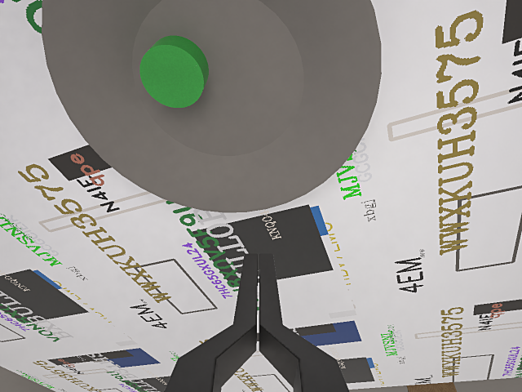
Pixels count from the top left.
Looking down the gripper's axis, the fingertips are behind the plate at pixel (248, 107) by 4.2 inches.
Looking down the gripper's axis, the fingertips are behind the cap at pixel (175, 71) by 3.7 inches.
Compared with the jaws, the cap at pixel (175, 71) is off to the left.
